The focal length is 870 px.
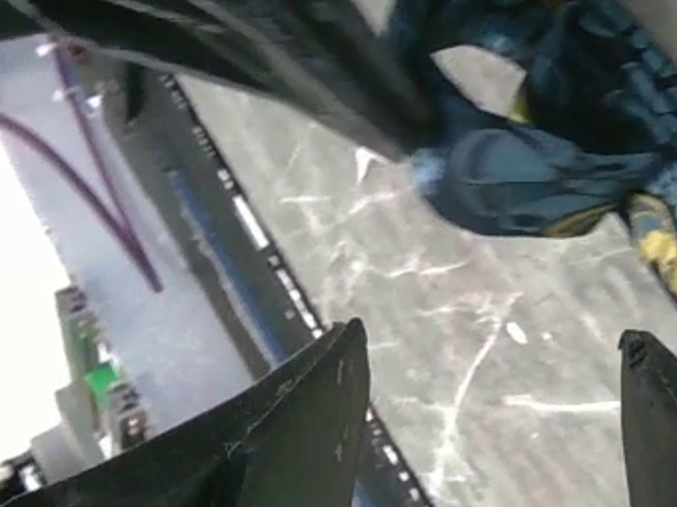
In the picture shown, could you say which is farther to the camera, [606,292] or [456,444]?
[456,444]

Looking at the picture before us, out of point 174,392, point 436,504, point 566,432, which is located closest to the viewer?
point 566,432

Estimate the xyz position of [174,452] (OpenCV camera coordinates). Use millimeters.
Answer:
(-16, 20, 95)

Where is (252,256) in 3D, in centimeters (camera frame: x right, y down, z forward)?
(-4.1, 0.1, 46.0)

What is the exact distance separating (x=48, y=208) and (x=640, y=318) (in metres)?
0.82

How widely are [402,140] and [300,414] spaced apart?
0.08 meters

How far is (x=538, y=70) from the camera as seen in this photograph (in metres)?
0.19

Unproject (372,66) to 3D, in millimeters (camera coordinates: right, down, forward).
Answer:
(7, -34, 162)

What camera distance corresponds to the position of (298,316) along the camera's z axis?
432mm

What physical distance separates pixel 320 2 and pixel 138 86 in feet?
1.24

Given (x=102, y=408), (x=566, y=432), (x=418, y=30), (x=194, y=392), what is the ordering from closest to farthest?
(x=418, y=30)
(x=566, y=432)
(x=194, y=392)
(x=102, y=408)

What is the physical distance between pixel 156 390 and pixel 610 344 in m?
0.64

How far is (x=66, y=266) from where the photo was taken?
98.8 centimetres

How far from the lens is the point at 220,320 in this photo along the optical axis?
1.764 feet

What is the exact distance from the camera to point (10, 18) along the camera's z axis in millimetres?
523

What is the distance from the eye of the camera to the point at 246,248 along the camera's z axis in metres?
0.46

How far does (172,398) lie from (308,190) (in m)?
0.44

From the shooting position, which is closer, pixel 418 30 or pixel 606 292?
pixel 418 30

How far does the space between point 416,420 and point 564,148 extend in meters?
0.21

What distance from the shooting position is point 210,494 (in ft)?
0.27

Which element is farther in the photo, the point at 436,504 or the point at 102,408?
the point at 102,408

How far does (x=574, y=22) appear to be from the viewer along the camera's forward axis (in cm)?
18.3

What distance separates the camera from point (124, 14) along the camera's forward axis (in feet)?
0.61
